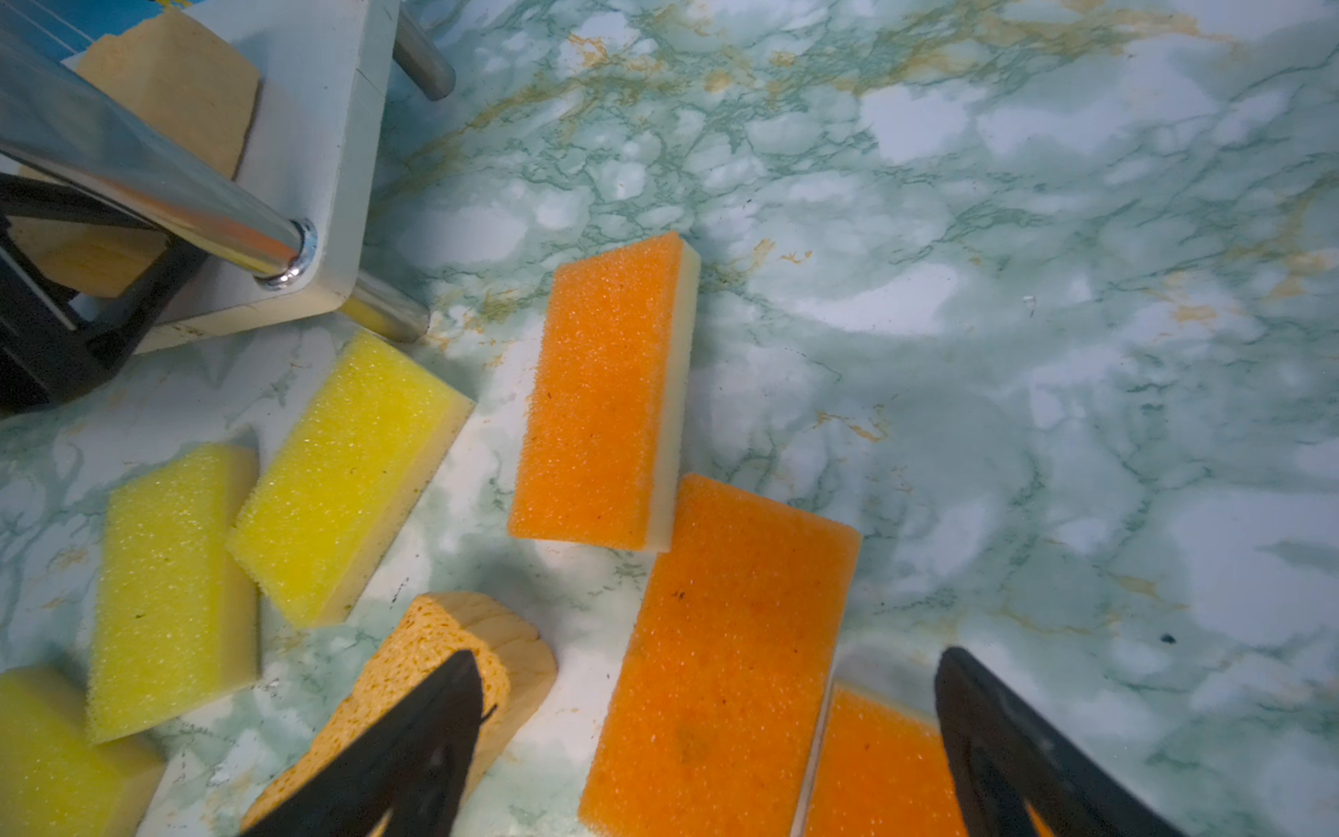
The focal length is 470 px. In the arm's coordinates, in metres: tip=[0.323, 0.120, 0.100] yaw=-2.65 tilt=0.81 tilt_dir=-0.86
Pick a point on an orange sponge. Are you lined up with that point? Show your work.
Orange sponge: pixel (718, 692)
Spot straight below the gripper: (746, 629)
Error right in the picture ≈ -0.011 m
Error up in the picture ≈ -0.018 m
Picture right, in the arm's axes = (cos(yaw), sin(yaw)) = (cos(-2.65), sin(-2.65)) = (-0.882, -0.472)
Picture up, in the arm's axes = (-sin(yaw), cos(yaw)) = (0.472, -0.882)
Move = error right · picture right + error up · picture up = -0.011 · (-0.882, -0.472) + (-0.018) · (0.472, -0.882) = (0.001, 0.021) m
Target = tip + move = (0.323, 0.120) + (0.001, 0.021) = (0.324, 0.141) m
Length of the move = √(0.001² + 0.021²) = 0.021 m
Lined up (within 0.02 m)? 0.021 ≥ 0.02, so no
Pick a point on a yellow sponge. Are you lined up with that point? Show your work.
Yellow sponge: pixel (174, 620)
Spot straight below the gripper: (746, 629)
Error right in the picture ≈ -0.265 m
Error up in the picture ≈ -0.001 m
Picture right, in the arm's axes = (cos(yaw), sin(yaw)) = (cos(-2.65), sin(-2.65)) = (-0.882, -0.472)
Picture up, in the arm's axes = (-sin(yaw), cos(yaw)) = (0.472, -0.882)
Move = error right · picture right + error up · picture up = -0.265 · (-0.882, -0.472) + (-0.001) · (0.472, -0.882) = (0.233, 0.126) m
Target = tip + move = (0.323, 0.120) + (0.233, 0.126) = (0.556, 0.246) m
Length of the move = √(0.233² + 0.126²) = 0.265 m
Lined up (within 0.02 m)? 0.265 ≥ 0.02, so no
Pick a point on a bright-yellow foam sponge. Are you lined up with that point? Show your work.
Bright-yellow foam sponge: pixel (337, 492)
Spot straight below the gripper: (746, 629)
Error right in the picture ≈ -0.187 m
Error up in the picture ≈ 0.050 m
Picture right, in the arm's axes = (cos(yaw), sin(yaw)) = (cos(-2.65), sin(-2.65)) = (-0.882, -0.472)
Picture up, in the arm's axes = (-sin(yaw), cos(yaw)) = (0.472, -0.882)
Move = error right · picture right + error up · picture up = -0.187 · (-0.882, -0.472) + 0.050 · (0.472, -0.882) = (0.189, 0.044) m
Target = tip + move = (0.323, 0.120) + (0.189, 0.044) = (0.512, 0.164) m
Length of the move = √(0.189² + 0.044²) = 0.194 m
Lined up (within 0.02 m)? 0.194 ≥ 0.02, so no
